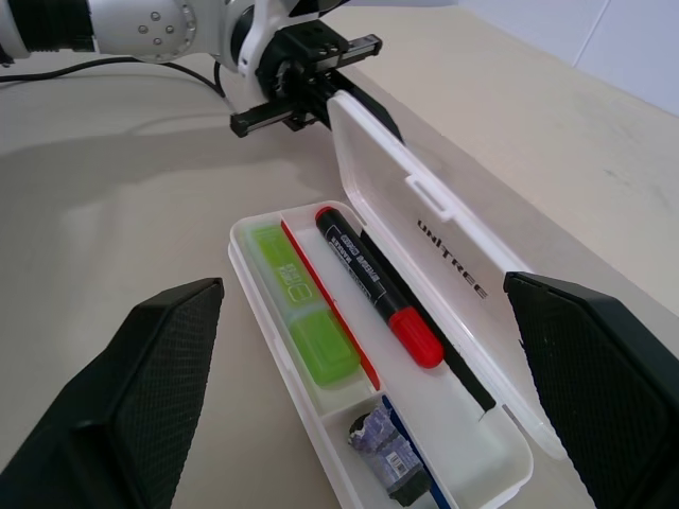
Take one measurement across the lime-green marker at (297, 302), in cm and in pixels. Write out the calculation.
Actual span ≈ 2.4 cm
Edge pixels: (280, 312), (319, 291)
Apparent span = √((319 − 280)² + (312 − 291)²) = 44 px
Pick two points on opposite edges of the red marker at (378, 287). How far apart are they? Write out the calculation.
Actual span ≈ 1.6 cm
Edge pixels: (367, 296), (388, 280)
Apparent span = √((388 − 367)² + (296 − 280)²) = 26 px
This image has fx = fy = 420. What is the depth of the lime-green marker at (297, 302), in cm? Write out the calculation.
Distance from the camera = focal length × actual span / apparent span = 420 × 2.4 / 44 = 22.9 cm
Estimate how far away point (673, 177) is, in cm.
41.2
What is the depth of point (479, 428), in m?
0.205
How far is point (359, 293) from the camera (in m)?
0.258
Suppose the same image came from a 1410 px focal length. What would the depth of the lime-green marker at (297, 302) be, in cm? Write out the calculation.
Distance from the camera = focal length × actual span / apparent span = 1410 × 2.4 / 44 = 76.9 cm
